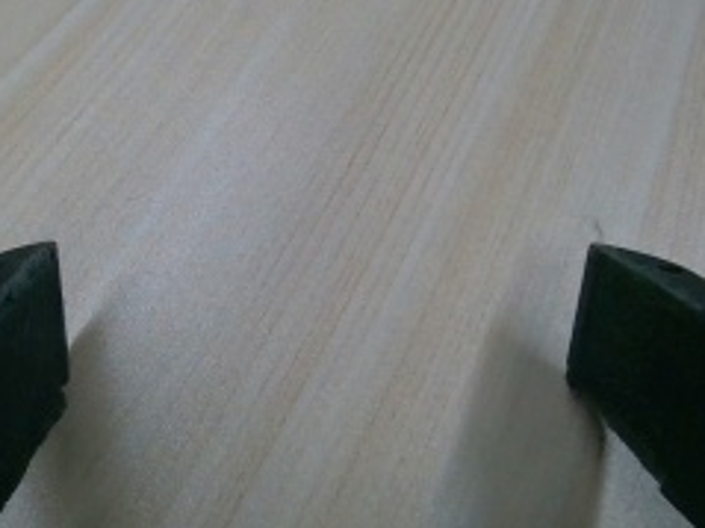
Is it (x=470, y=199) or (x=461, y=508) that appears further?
(x=470, y=199)

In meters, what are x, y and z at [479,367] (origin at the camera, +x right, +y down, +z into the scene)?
(0.020, 0.017, 0.108)

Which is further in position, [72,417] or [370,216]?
[370,216]

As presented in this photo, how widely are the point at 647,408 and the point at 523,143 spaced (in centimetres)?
6.2

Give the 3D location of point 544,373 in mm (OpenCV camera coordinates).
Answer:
(30, 18, 109)

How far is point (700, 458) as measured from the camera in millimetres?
77

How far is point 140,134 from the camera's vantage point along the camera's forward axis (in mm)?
119

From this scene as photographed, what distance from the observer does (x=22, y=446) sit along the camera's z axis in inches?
2.84

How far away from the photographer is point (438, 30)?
0.462 ft

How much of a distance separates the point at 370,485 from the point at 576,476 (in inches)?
1.23

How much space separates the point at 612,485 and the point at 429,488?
2.8cm

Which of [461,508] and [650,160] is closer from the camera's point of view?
[461,508]

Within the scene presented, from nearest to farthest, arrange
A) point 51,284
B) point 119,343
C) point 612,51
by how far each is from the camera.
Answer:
1. point 51,284
2. point 119,343
3. point 612,51

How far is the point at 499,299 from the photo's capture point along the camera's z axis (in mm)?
114

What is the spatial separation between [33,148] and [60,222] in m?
0.018

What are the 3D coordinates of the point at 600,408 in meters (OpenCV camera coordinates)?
(0.036, 0.021, 0.101)

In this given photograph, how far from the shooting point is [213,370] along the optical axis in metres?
0.101

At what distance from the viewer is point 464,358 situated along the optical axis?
4.27 inches

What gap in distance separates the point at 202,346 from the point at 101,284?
2.1cm

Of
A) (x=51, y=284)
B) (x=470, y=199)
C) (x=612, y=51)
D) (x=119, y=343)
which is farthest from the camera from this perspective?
(x=612, y=51)

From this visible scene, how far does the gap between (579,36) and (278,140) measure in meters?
0.072

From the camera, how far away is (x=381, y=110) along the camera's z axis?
0.423 feet

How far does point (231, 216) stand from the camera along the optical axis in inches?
4.49
